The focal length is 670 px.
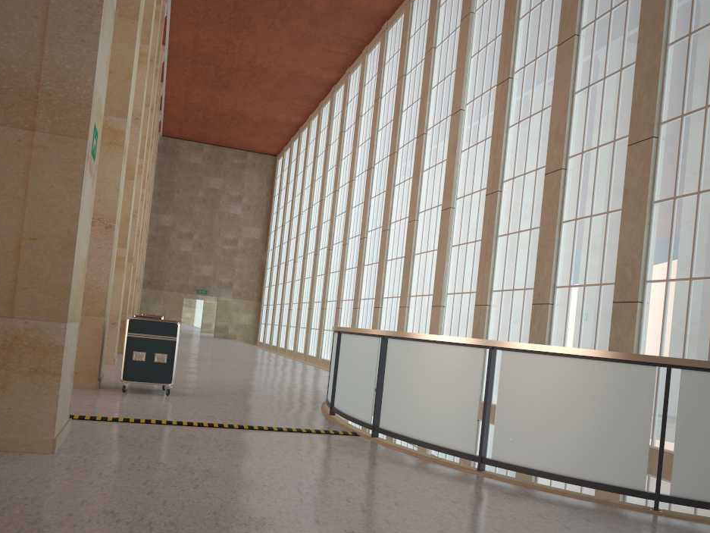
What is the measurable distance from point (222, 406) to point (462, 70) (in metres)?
16.5

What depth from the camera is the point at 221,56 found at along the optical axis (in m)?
41.2

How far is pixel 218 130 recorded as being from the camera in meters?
56.8

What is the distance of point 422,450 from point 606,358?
16354 mm

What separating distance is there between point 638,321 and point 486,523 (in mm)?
9211

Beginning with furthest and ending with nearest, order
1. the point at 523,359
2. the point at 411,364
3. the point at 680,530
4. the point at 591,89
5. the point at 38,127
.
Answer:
the point at 591,89
the point at 411,364
the point at 523,359
the point at 38,127
the point at 680,530

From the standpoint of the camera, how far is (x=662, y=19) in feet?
48.3

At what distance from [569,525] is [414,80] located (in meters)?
25.5

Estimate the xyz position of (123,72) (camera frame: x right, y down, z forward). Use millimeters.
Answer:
(-4791, -3990, 14182)

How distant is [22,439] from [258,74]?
1534 inches

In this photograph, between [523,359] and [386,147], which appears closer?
[523,359]

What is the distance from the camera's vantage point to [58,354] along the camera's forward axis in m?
7.38

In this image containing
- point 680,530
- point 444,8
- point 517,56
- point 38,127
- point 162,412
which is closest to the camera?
point 680,530

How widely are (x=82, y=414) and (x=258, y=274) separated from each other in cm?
5230

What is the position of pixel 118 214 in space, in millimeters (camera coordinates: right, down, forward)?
(-5100, -1102, 14571)

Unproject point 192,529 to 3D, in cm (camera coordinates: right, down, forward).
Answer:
(-128, 207, 513)

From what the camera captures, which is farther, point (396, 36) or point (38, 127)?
point (396, 36)

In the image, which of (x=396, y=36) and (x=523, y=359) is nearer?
(x=523, y=359)

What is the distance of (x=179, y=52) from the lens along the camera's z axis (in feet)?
135

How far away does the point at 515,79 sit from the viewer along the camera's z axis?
68.8ft

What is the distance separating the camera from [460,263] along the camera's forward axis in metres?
22.9

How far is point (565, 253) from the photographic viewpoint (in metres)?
17.1

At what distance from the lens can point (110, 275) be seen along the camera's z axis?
13.9 metres
